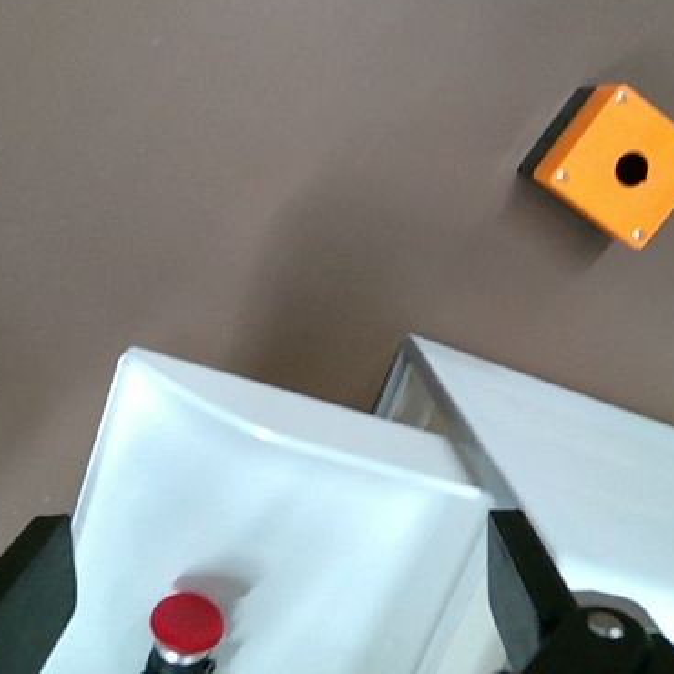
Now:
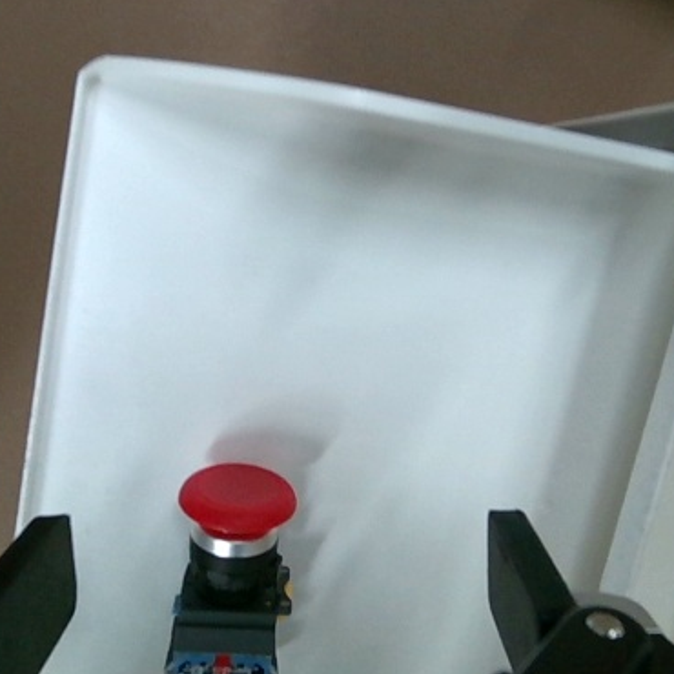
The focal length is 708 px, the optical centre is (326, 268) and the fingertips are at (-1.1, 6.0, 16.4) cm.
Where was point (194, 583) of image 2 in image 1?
[152, 672]
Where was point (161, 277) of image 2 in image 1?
[158, 475]
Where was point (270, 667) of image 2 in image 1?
out of view
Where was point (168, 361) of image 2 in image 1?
[155, 525]
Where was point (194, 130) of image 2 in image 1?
[193, 391]
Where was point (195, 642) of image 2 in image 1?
out of view
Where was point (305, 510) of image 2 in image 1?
[231, 627]
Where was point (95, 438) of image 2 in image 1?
[102, 565]
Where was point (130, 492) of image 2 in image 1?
[119, 599]
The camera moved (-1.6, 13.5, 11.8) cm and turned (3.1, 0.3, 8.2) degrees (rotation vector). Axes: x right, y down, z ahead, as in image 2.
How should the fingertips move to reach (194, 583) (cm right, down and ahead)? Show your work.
Same point in image 1: (152, 672)
Lens distortion: small
Corrected for the turn = (152, 672) rotated by (-3.1, -0.3, -8.2) degrees = (206, 747)
Shift in y = 747 - 583 = 164 px
Pixels from centre = 747 - 268 = 479 px
Depth = (focal length · move down - pixels from centre · move ahead) / shift = (708 · 13.5 - 479 · 11.8) / 164 = (9558 - 5652.2) / 164 = 3905.8 / 164 = 23.8 cm
Right of the camera = (x - centre x) · depth / focal length = (194 - 326) · 23.8 / 708 = -4.4 cm
Down from the camera = (y - centre y) · depth / focal length = (583 - 268) · 23.8 / 708 = 10.6 cm
Offset = (right, down, depth) - fingertips = (-4.4, 10.6, 23.8) - (-1.1, 6.0, 16.4) = (-3.3, 4.6, 7.4) cm
Between the fingers? no
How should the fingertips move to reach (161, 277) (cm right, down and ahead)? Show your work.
Same point in image 1: (158, 475)
Lens distortion: small
Corrected for the turn = (158, 475) rotated by (-3.1, -0.3, -8.2) degrees = (186, 540)
Shift in y = 540 - 277 = 263 px
Pixels from centre = 540 - 268 = 272 px
Depth = (focal length · move down - pixels from centre · move ahead) / shift = (708 · 13.5 - 272 · 11.8) / 263 = (9558 - 3209.6) / 263 = 6348.4 / 263 = 24.1 cm
Right of the camera = (x - centre x) · depth / focal length = (161 - 326) · 24.1 / 708 = -5.6 cm
Down from the camera = (y - centre y) · depth / focal length = (277 - 268) · 24.1 / 708 = 0.3 cm
Offset = (right, down, depth) - fingertips = (-5.6, 0.3, 24.1) - (-1.1, 6.0, 16.4) = (-4.5, -5.7, 7.7) cm
Between the fingers? no
